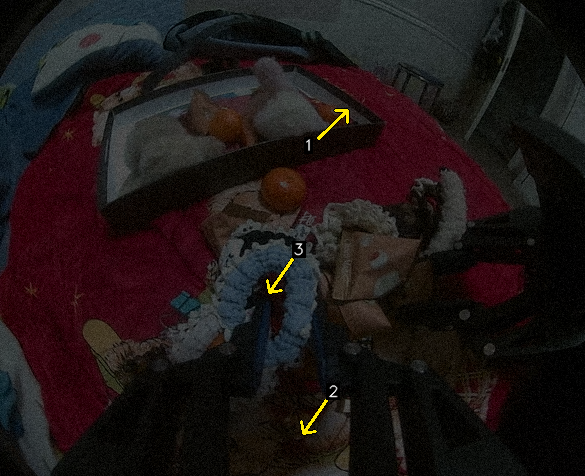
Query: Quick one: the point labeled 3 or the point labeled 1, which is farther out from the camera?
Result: The point labeled 1.
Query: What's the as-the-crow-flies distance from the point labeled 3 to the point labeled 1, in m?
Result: 0.26 m.
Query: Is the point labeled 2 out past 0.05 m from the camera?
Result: Yes.
